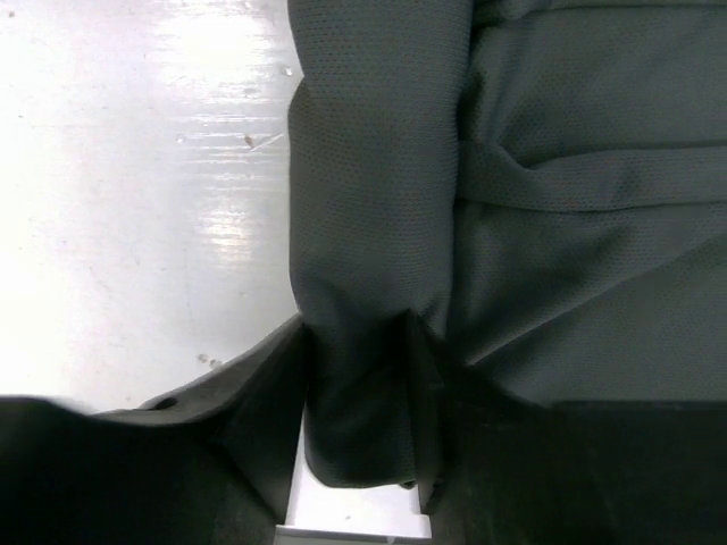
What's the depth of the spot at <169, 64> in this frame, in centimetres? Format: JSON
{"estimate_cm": 13.5}
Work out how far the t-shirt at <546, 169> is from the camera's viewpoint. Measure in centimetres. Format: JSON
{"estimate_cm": 12.5}
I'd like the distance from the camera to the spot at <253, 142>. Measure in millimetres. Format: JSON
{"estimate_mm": 141}
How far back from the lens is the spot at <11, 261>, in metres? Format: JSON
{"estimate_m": 0.163}
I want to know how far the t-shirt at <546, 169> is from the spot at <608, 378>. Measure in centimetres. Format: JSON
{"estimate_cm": 7.7}
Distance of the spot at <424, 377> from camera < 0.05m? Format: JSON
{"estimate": false}
